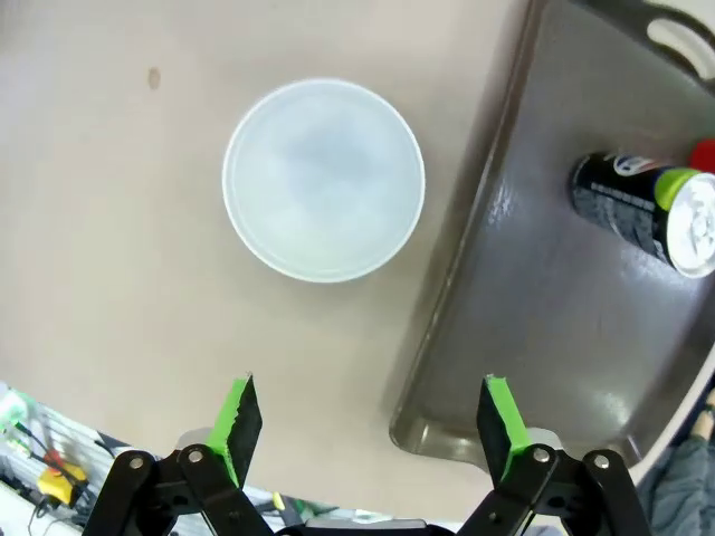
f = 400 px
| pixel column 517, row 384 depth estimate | 311 millimeters |
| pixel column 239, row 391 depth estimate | 124 millimeters |
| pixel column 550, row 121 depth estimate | 239 millimeters |
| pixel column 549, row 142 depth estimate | 244 millimeters |
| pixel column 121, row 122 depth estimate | 248 millimeters |
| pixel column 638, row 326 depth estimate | 289 millimeters |
